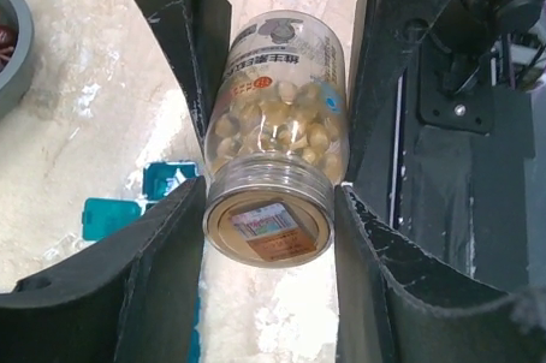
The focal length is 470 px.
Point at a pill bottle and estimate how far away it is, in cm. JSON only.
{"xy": [278, 135], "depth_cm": 14.7}
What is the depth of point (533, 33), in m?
0.46
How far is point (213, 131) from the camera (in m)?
0.16
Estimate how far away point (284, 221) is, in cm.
13.7
